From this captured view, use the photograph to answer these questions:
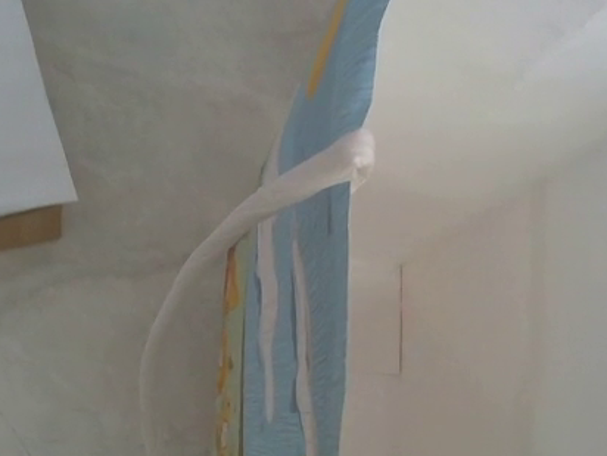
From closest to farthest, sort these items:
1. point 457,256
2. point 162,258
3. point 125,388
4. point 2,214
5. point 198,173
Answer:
point 2,214, point 457,256, point 125,388, point 162,258, point 198,173

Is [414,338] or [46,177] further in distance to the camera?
[414,338]

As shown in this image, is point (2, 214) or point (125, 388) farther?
point (125, 388)

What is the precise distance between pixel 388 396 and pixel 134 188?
0.21 metres

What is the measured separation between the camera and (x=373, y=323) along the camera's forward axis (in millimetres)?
352

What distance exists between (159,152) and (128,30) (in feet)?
0.31

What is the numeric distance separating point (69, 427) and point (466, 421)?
22.2cm

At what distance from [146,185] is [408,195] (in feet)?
0.62

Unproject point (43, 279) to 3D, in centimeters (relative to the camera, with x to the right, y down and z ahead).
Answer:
(-15.6, 3.1, 34.8)

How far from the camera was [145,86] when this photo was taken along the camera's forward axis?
416 mm

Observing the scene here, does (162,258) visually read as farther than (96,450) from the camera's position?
Yes

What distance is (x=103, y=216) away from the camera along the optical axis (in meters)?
0.38

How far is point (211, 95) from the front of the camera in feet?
1.42

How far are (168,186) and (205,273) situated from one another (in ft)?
0.21

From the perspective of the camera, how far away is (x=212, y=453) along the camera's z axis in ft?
1.14

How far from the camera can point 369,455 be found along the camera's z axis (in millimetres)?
323

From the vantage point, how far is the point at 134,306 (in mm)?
363

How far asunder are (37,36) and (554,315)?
14.31 inches

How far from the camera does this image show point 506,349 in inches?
11.04

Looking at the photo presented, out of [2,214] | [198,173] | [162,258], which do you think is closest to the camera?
[2,214]

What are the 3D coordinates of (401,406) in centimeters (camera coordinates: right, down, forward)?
(5.9, 10.7, 34.0)

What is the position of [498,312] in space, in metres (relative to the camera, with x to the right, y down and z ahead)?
(0.099, 0.043, 0.289)

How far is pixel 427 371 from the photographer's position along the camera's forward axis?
0.33 metres
